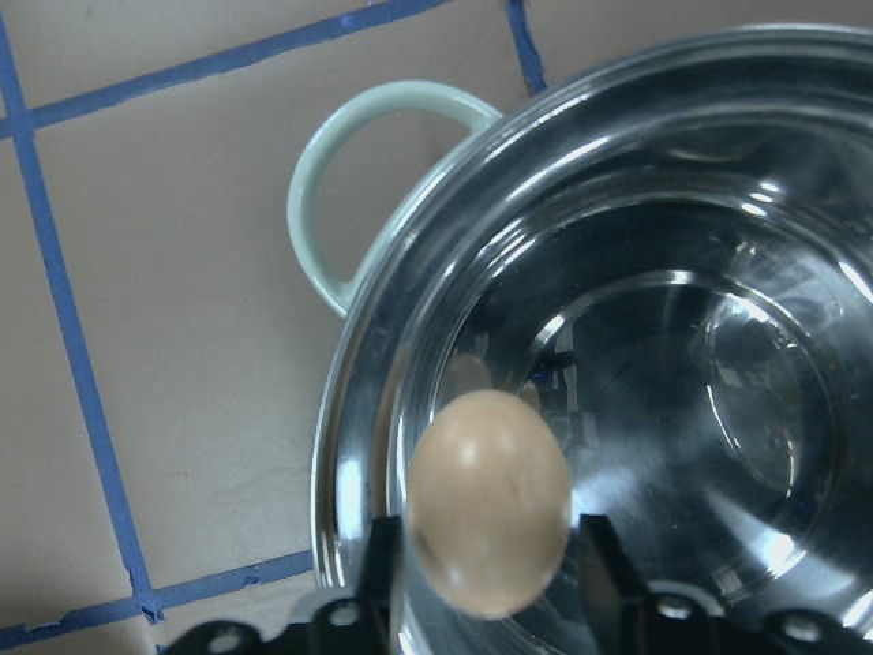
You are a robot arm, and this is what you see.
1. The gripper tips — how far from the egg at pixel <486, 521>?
About 2.0 centimeters straight-line.
